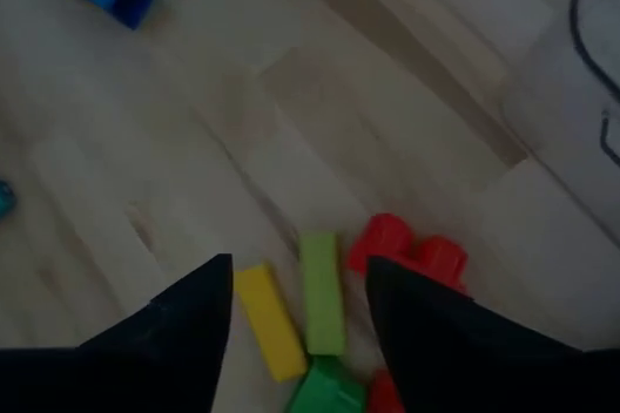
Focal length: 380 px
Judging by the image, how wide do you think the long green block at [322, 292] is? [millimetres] 24 mm
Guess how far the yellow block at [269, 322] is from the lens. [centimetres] 24.2 cm
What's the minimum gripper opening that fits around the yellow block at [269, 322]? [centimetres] 2.6 cm
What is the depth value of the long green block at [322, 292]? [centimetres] 23.5 cm
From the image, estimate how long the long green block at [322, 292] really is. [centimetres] 7.5 cm
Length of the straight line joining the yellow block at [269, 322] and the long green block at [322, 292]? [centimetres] 3.9 cm
